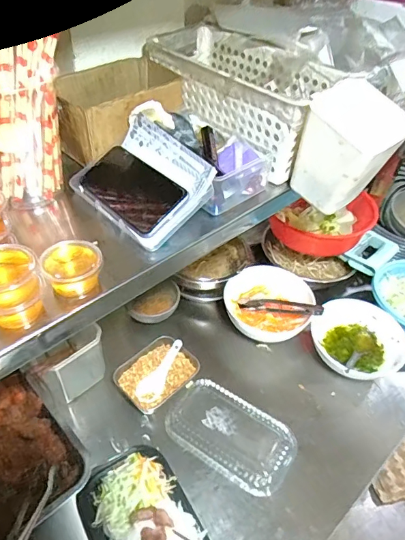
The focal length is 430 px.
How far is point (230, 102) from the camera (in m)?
0.582
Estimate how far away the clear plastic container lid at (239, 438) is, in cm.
71.4
